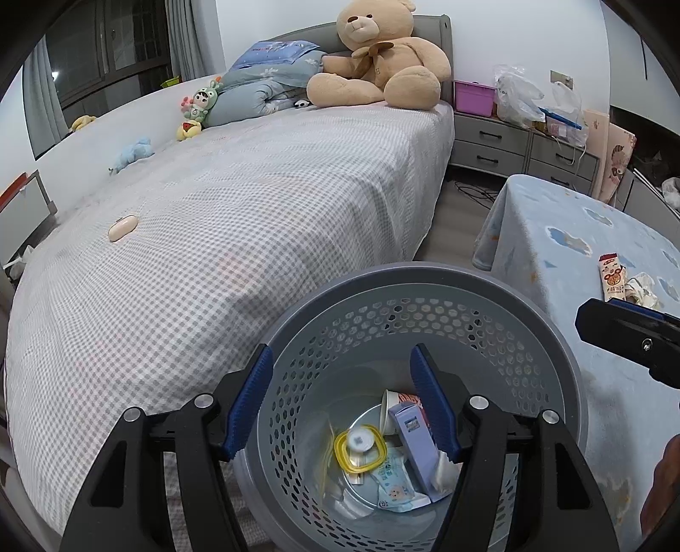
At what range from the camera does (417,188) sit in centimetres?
55.6

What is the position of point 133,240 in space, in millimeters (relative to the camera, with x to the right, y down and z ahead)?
(-254, -61, 240)

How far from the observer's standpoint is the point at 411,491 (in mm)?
258

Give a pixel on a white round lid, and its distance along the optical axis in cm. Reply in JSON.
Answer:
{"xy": [360, 438], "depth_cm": 33.3}

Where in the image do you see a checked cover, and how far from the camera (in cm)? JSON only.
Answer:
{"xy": [238, 221], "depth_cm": 22.8}

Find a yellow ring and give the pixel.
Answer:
(340, 454)

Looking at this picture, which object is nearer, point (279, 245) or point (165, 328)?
point (165, 328)

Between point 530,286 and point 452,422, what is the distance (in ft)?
0.93

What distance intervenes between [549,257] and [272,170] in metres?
0.38

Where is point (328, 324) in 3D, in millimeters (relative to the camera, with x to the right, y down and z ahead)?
(-12, 32, 244)

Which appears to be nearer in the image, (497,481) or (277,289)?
(497,481)

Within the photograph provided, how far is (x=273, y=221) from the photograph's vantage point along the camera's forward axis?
23.3 centimetres

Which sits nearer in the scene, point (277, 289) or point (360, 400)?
point (277, 289)

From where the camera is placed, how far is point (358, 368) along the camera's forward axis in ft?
1.00

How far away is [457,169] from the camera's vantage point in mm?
1392

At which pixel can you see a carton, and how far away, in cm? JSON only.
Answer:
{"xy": [415, 442], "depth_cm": 27.1}

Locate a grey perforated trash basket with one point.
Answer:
(565, 370)

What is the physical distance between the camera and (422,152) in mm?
574

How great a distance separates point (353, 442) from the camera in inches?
13.04

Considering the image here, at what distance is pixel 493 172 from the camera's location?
3.975 ft

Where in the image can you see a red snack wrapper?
[612, 278]

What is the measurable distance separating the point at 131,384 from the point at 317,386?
7.42 inches

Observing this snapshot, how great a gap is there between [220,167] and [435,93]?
31.86 inches
